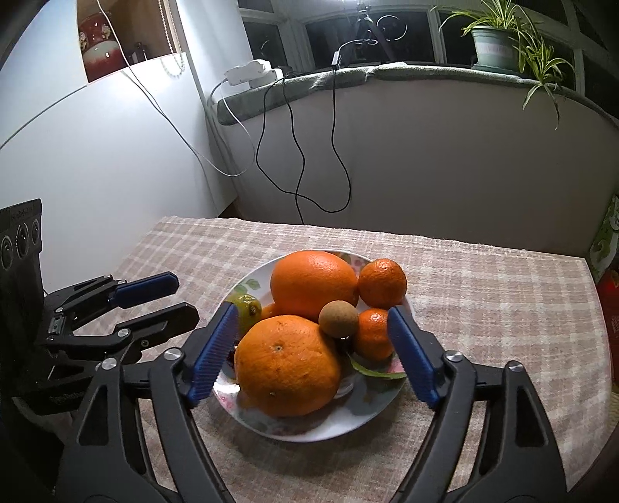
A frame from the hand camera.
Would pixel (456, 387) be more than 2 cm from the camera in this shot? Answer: yes
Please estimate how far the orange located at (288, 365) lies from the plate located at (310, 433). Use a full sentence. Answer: The actual distance between the orange located at (288, 365) and the plate located at (310, 433) is close to 5.3 cm.
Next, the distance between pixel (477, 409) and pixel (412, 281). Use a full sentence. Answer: The distance separating pixel (477, 409) and pixel (412, 281) is roughly 14.5 cm.
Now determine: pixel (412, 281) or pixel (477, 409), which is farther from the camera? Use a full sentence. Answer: When pixel (412, 281) and pixel (477, 409) are compared by camera distance, the farther is pixel (412, 281).
